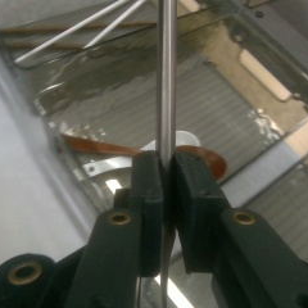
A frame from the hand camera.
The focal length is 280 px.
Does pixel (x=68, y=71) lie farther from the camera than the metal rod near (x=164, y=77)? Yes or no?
yes
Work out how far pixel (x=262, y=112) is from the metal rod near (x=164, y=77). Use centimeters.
31.8 centimeters
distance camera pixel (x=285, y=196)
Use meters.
0.323 meters
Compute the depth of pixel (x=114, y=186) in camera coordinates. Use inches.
11.4 inches
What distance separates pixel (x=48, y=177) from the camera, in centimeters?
28.1 centimeters
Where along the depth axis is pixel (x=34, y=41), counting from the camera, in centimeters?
35.9 centimeters
